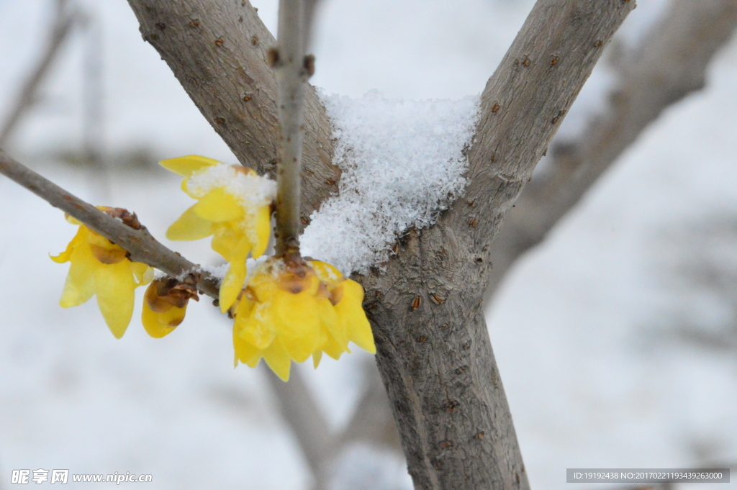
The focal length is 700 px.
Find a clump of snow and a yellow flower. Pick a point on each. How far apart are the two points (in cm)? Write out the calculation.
Clump of snow: pixel (389, 175), depth ≈ 16.4 cm
Yellow flower: pixel (224, 214), depth ≈ 12.7 cm
Gap across the image ≈ 3.3 cm
Depth gap = 16.4 − 12.7 = 3.7 cm
Total distance = √(gap across the image² + depth gap²) = √(3.3² + 3.7²) = 5.0 cm
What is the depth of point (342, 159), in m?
0.166
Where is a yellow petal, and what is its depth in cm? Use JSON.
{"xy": [115, 295], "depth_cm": 14.2}
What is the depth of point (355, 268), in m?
0.160
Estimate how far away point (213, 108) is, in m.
0.163
